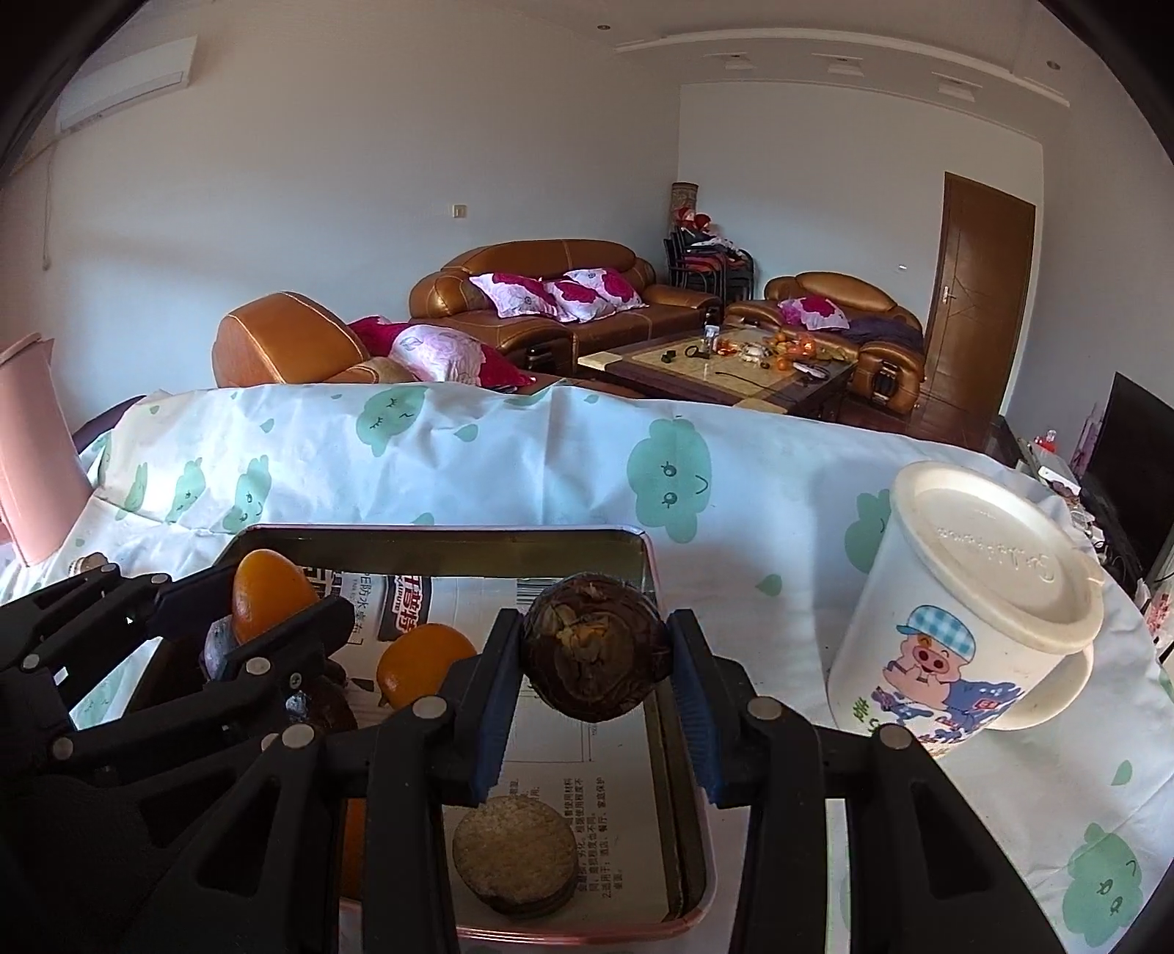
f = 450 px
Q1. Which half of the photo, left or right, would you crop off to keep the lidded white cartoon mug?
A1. left

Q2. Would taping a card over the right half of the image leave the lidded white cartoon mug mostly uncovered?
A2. no

